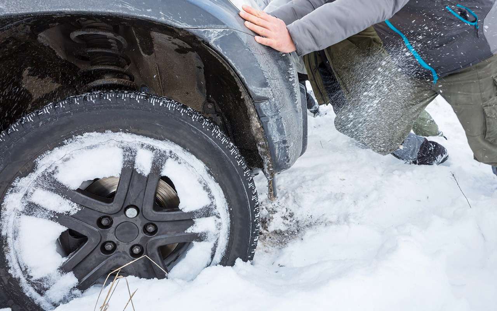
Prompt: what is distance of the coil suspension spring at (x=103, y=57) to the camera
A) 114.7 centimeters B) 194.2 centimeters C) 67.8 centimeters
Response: A)

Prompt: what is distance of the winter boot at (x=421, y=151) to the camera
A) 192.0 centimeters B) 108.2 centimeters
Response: A)

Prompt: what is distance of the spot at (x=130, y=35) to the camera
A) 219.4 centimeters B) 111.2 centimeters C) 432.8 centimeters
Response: B)

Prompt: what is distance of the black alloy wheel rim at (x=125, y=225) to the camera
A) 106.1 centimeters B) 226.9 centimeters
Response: A)

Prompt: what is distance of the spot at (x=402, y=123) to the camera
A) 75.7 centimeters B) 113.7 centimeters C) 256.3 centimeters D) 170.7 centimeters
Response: D)

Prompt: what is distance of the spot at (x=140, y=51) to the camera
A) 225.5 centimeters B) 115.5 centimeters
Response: B)

